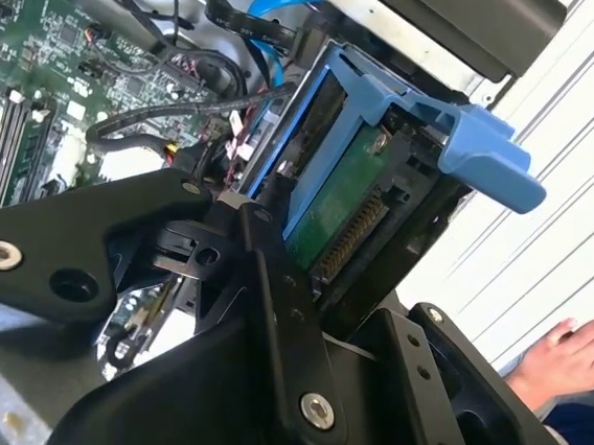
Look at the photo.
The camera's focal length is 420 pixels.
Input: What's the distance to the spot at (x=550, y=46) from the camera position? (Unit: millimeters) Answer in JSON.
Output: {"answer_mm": 315}
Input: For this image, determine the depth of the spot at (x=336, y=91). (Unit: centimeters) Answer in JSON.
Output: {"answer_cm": 15.2}
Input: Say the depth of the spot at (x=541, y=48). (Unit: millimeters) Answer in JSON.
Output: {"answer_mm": 165}
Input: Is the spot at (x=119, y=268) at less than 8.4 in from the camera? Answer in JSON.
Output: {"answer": true}
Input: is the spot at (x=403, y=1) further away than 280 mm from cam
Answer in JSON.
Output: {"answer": false}
